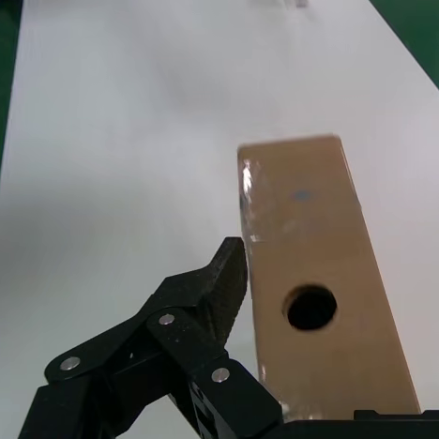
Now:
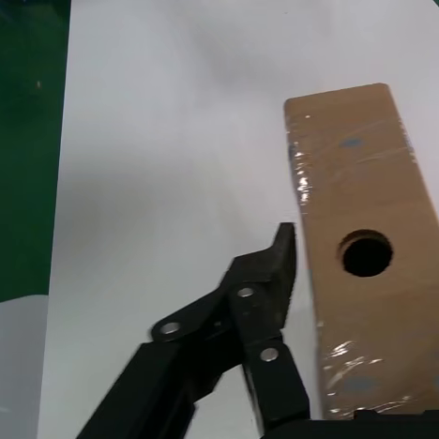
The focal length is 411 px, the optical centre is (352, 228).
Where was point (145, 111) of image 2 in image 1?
[95, 131]
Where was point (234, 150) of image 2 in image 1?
[185, 176]
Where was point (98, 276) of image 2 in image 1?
[32, 305]
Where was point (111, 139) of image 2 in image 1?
[56, 160]
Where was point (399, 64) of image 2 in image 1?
[356, 94]
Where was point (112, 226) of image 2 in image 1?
[51, 252]
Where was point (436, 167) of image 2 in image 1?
[388, 198]
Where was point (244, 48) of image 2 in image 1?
[202, 71]
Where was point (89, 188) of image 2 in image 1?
[29, 211]
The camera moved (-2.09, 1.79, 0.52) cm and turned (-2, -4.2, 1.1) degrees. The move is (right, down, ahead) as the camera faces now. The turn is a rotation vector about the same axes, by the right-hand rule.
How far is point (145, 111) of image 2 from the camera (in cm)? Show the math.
Same point in image 1: (95, 131)
Lens distortion: small
With the camera's turn undone = (95, 131) rotated by (2, 4.2, -1.1) degrees = (131, 125)
Parallax in x = 131 − 145 = -14 px
Pixels from centre = 131 − 352 = -221 px
Depth = (focal length × move right − pixels from centre × move ahead) / parallax = (411 × (-2.09) − (-221) × 0.52) / (-14) = (-858.99 − (-114.92)) / (-14) = -744.07 / (-14) = 53.1 cm
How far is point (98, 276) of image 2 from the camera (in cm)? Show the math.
Same point in image 1: (32, 305)
Lens distortion: too large to triangulate
Depth ≈ 40.5 cm
